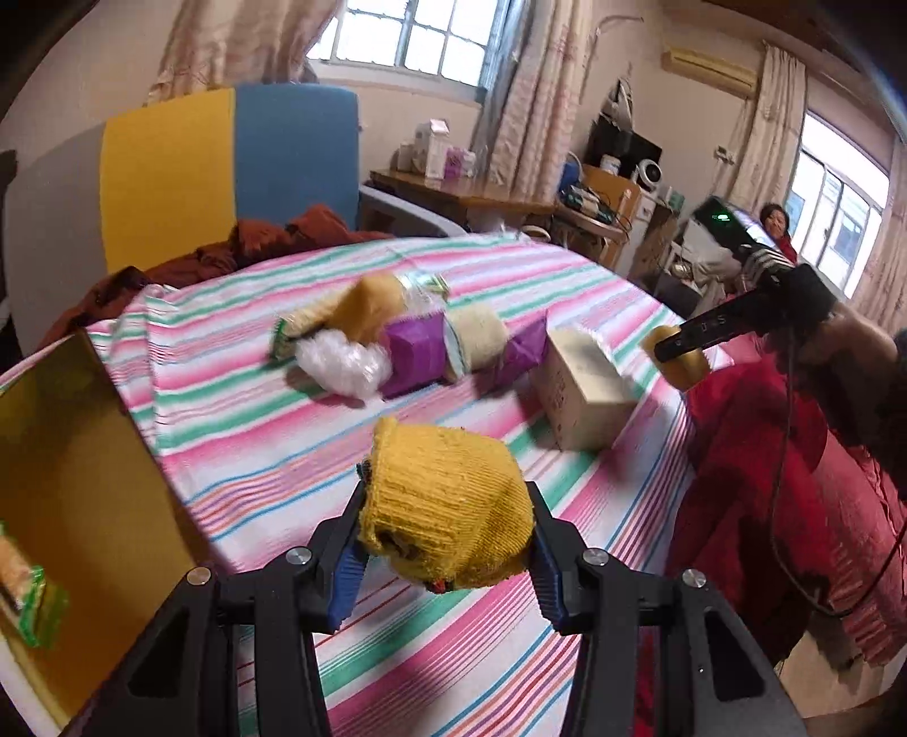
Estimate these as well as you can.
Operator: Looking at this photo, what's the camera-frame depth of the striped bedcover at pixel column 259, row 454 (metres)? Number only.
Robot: 0.203
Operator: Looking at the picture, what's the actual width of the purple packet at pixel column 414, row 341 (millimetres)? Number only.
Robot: 43
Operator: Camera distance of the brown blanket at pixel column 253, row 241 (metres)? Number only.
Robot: 0.561
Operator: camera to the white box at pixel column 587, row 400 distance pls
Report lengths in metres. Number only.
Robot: 0.225
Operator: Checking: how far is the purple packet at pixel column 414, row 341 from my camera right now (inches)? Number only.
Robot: 9.8
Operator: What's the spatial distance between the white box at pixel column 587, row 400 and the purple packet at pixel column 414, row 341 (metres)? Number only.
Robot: 0.129
